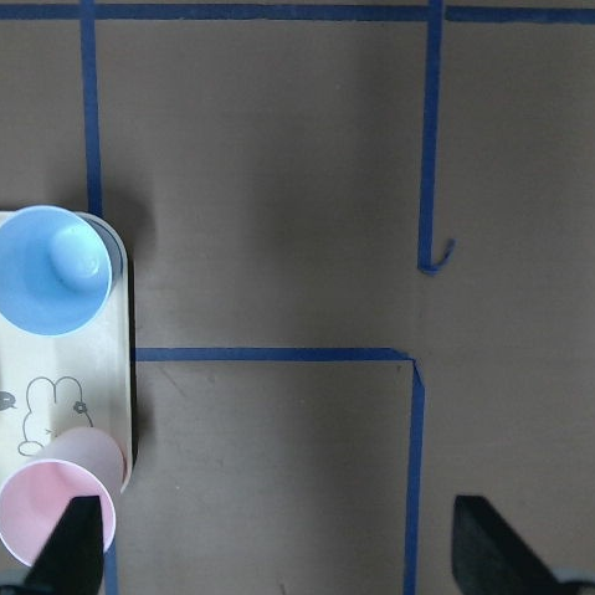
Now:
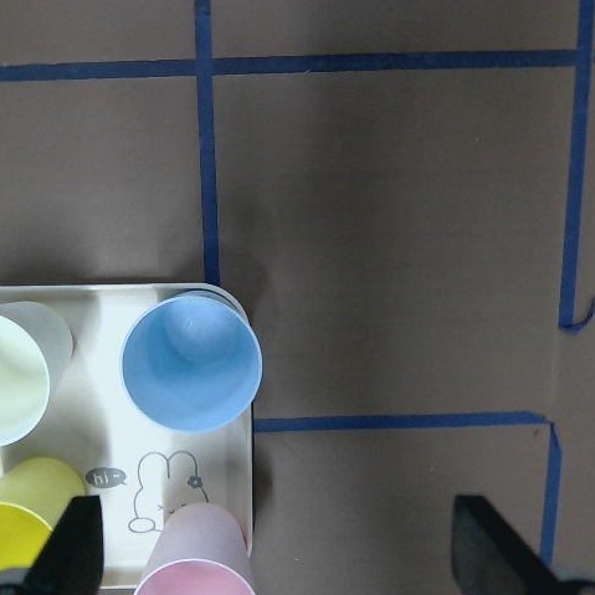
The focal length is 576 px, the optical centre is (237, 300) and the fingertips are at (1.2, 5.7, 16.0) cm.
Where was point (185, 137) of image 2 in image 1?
[70, 76]
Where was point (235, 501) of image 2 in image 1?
[117, 427]
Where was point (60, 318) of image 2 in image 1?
out of view
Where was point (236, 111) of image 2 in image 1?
[117, 53]
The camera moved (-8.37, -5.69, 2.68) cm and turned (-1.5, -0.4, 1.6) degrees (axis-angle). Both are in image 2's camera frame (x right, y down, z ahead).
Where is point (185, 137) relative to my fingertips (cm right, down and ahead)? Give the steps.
Match in image 1: (70, 76)
Lens distortion: small
With the camera's turn undone = (70, 76) rotated by (1.5, 0.4, -1.6) degrees = (66, 64)
Disparity in x = 66 - 185 = -119 px
Pixels from centre = 66 - 237 = -171 px
Depth = (focal length * move right - pixels from centre * move ahead) / disparity = (576 * (-8.37) - (-171) * 2.68) / (-119) = (-4821.12 - (-458.28)) / (-119) = -4362.84 / (-119) = 36.7 cm
Right of the camera = (x - centre x) * depth / focal length = (185 - 237) * 36.7 / 576 = -3.3 cm
Down from the camera = (y - centre y) * depth / focal length = (137 - 300) * 36.7 / 576 = -10.4 cm
Offset = (right, down, depth) - fingertips = (-3.3, -10.4, 36.7) - (1.2, 5.7, 16.0) = (-4.5, -16.1, 20.7) cm
Would the fingertips close on that exact spot? no
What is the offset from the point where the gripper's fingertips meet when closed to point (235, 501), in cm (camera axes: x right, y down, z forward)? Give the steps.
Match in image 1: (117, 427)
Lens distortion: small
With the camera's turn undone = (117, 427) rotated by (1.5, 0.4, -1.6) degrees = (125, 414)
Disparity in x = 125 - 235 = -110 px
Pixels from centre = 125 - 237 = -112 px
Depth = (focal length * move right - pixels from centre * move ahead) / disparity = (576 * (-8.37) - (-112) * 2.68) / (-110) = (-4821.12 - (-300.16)) / (-110) = -4520.96 / (-110) = 41.1 cm
Right of the camera = (x - centre x) * depth / focal length = (235 - 237) * 41.1 / 576 = -0.1 cm
Down from the camera = (y - centre y) * depth / focal length = (501 - 300) * 41.1 / 576 = 14.3 cm
Offset = (right, down, depth) - fingertips = (-0.1, 14.3, 41.1) - (1.2, 5.7, 16.0) = (-1.3, 8.6, 25.1) cm
Would the fingertips close on that exact spot? no
